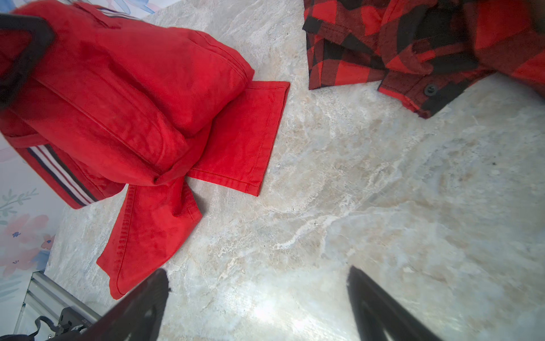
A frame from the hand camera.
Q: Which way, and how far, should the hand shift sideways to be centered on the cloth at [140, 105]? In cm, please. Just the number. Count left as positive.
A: 13.2
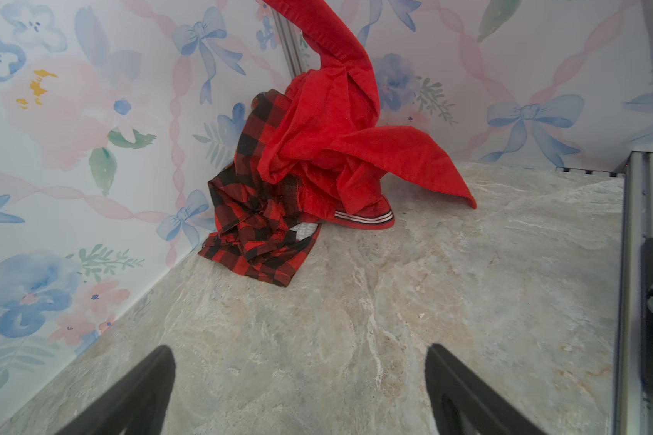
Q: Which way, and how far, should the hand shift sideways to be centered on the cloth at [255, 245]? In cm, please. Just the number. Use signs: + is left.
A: 8.3
